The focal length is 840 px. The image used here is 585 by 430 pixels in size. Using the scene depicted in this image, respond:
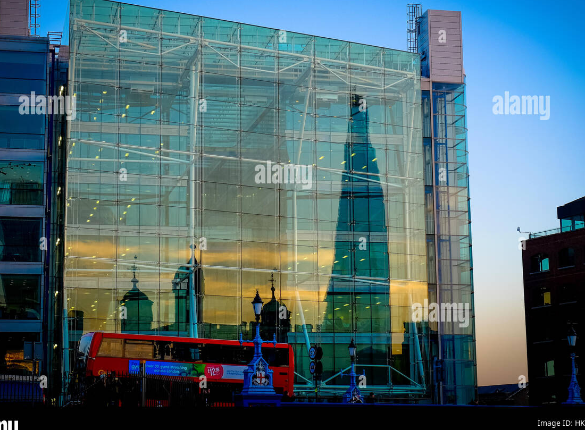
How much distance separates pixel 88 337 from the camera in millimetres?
40447

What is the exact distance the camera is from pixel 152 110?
49031mm

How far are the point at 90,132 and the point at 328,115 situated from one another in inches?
608

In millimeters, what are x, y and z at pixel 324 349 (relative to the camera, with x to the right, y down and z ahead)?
(1875, 7972, 49956)

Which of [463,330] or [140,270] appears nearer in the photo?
[140,270]

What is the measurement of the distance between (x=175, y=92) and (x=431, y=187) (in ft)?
62.5

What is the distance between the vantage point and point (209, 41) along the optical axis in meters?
50.3

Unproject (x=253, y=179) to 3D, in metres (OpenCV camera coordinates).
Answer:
(-2.36, -2.15, 50.63)

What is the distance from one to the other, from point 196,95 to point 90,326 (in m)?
14.8

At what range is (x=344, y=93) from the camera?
54593 millimetres

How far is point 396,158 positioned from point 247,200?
11.3 meters

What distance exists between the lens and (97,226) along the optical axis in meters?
45.9

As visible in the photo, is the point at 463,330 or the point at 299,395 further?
the point at 463,330

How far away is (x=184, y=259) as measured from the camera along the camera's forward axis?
47490mm

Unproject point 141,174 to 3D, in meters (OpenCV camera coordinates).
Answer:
(-8.57, -2.33, 47.63)

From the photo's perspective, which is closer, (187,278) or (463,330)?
(187,278)

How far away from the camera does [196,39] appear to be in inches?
1970

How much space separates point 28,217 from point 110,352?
14013mm

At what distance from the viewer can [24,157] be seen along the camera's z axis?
164ft

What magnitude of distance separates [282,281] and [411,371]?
32.6 ft
